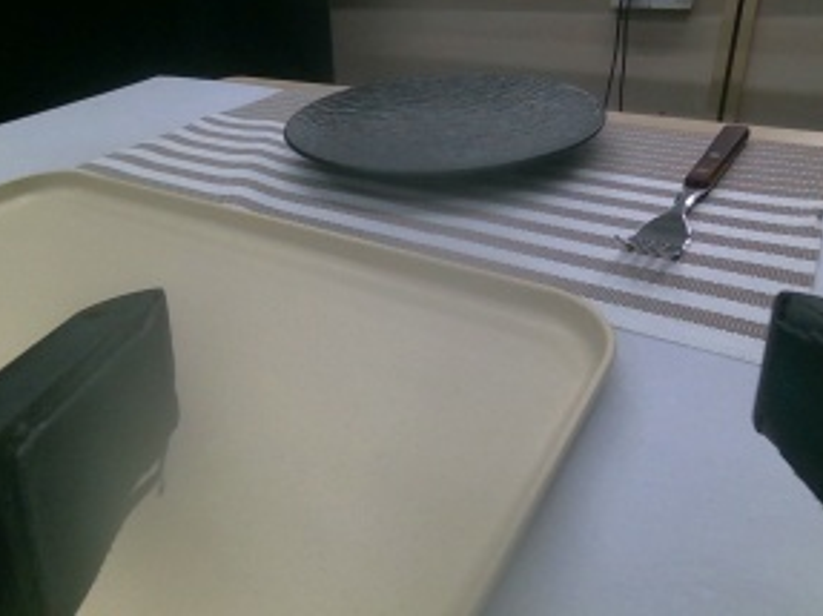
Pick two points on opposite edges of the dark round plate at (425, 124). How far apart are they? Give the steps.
Physical size ≈ 20.1 cm
Edges: (285, 136), (602, 115)
Size in pixels = sqrt((602 - 285)^2 + (136 - 115)^2) = 318 px
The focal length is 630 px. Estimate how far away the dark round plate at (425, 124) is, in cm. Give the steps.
Depth = focal length * physical size / size in pixels = 630 * 20.1 / 318 = 39.8 cm
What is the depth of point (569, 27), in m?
1.443
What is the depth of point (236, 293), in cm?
26.9
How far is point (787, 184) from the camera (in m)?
0.328
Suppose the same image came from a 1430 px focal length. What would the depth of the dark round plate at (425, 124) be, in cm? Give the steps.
Depth = focal length * physical size / size in pixels = 1430 * 20.1 / 318 = 90.4 cm
